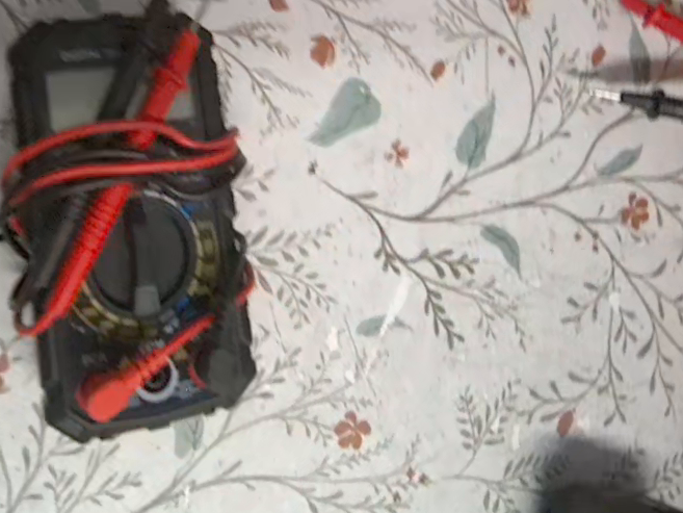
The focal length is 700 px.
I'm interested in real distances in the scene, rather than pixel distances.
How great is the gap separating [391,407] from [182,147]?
137 mm

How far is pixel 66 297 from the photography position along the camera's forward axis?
0.631 ft

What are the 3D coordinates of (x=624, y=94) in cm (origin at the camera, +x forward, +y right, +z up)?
(31.3, 11.7, 6.7)

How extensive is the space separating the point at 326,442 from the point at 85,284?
0.392 ft

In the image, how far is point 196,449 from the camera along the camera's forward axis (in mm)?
258

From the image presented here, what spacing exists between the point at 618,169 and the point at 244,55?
0.18m

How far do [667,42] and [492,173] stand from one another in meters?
0.12

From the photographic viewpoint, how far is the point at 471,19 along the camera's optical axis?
296 millimetres

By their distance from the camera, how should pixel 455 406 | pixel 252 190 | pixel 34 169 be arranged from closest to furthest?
pixel 34 169 < pixel 252 190 < pixel 455 406

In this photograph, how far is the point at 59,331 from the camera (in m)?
0.20

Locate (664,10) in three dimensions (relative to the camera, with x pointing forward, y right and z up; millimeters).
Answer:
(316, 137, 102)

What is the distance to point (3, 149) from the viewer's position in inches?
8.52

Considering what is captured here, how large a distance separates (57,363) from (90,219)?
0.04 m

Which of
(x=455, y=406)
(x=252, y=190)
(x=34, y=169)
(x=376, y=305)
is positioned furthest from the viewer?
(x=455, y=406)

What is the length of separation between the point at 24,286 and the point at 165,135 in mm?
58

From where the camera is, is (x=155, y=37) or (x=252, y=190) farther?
(x=252, y=190)

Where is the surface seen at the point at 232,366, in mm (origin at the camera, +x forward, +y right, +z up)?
(210, -34, -29)

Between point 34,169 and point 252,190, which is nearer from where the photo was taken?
point 34,169

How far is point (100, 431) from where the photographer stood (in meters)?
0.20

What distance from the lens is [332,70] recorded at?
0.27 metres

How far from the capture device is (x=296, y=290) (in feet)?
0.89

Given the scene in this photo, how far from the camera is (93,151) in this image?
0.19 m

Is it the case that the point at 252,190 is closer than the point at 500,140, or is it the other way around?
the point at 252,190
